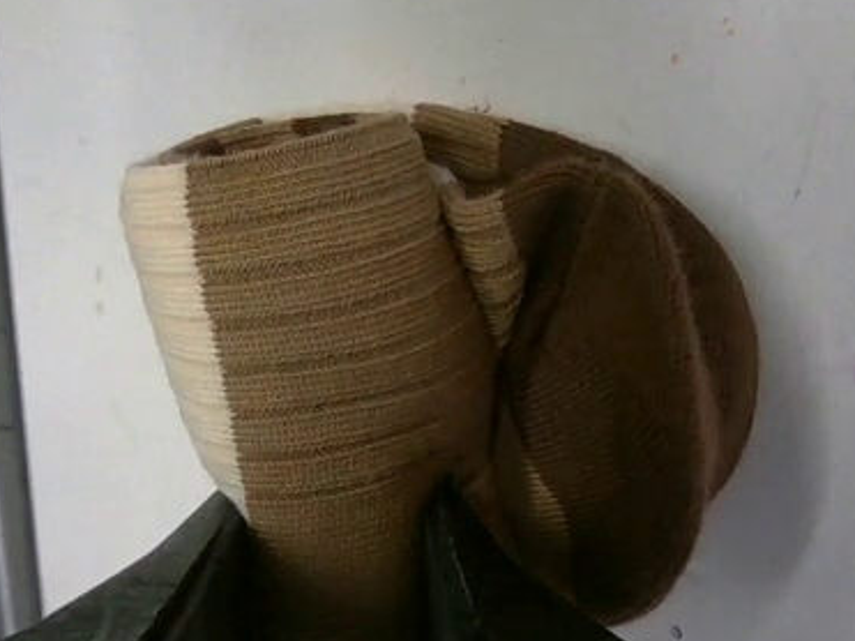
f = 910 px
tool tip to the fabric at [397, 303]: 2 in
